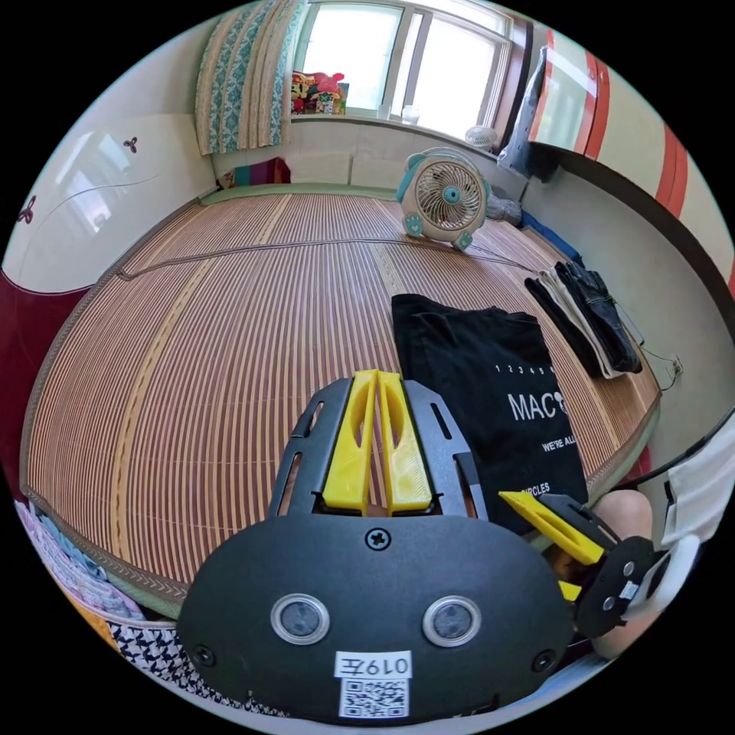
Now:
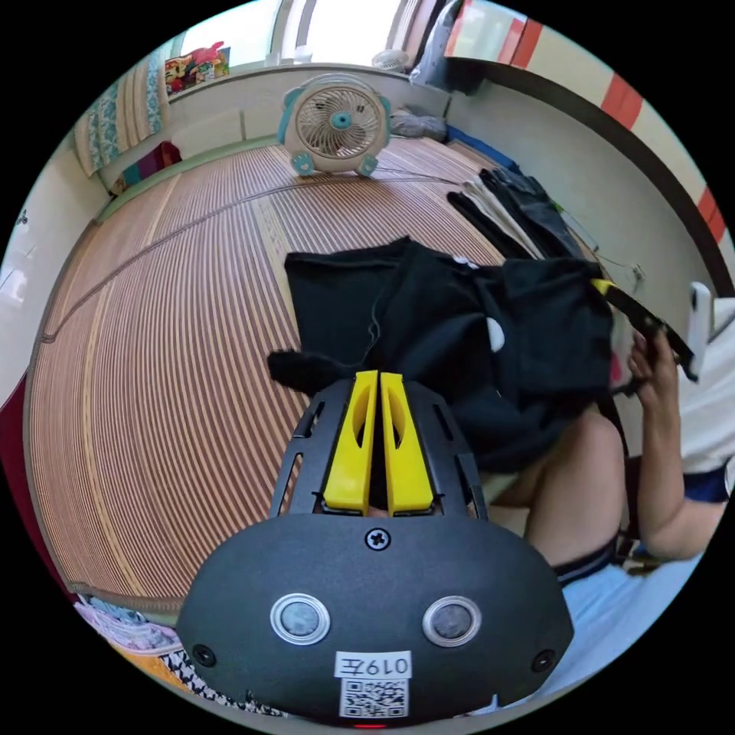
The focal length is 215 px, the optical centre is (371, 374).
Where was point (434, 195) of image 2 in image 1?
[515, 279]
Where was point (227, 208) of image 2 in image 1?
[346, 242]
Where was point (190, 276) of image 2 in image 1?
[311, 286]
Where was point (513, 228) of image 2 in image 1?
[578, 318]
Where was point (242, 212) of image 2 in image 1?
[361, 250]
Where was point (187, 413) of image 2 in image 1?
[291, 399]
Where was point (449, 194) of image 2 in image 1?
[527, 280]
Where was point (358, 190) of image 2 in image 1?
[456, 261]
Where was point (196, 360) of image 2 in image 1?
[312, 356]
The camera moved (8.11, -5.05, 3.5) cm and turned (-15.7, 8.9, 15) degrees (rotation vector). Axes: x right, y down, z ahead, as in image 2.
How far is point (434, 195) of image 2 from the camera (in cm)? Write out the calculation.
Same point in image 1: (515, 279)
Lens distortion: too large to triangulate
Depth ≈ 43.1 cm
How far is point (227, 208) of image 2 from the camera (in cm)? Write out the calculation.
Same point in image 1: (346, 242)
Lens distortion: too large to triangulate
Depth ≈ 31.5 cm
